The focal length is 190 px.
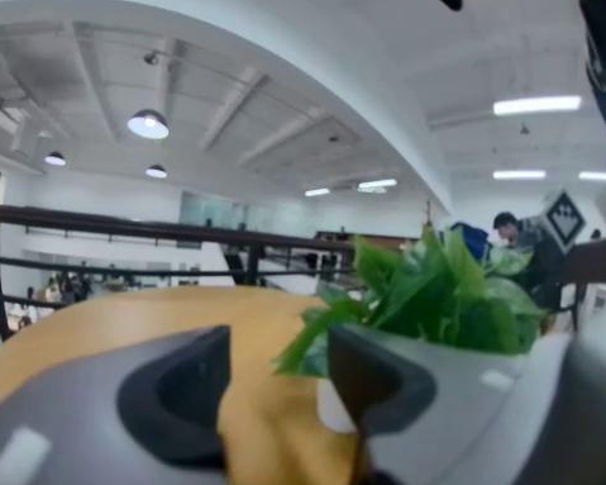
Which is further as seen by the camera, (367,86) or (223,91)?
(223,91)

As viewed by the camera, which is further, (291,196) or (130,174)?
(291,196)

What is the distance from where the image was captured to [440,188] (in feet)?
12.020

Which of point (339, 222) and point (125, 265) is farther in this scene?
point (339, 222)

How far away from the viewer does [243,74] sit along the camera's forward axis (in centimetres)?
243.6

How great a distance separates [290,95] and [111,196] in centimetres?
549.0

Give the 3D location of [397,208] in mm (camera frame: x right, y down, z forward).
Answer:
(3135, -1089, 5969)

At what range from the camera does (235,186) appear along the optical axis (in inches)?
256.42

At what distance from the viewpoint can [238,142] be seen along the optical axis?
500.1 centimetres

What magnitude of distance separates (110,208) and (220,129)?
12.939 ft

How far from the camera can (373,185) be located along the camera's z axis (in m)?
5.832

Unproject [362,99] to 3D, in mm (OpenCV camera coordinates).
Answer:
(603, -1345, 1523)

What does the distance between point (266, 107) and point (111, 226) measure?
4.007 m

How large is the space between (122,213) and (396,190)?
8.652m

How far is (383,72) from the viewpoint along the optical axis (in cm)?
183.5

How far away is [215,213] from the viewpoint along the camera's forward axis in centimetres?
625.1

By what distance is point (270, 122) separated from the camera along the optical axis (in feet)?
13.074

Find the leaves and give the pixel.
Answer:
[439, 293]
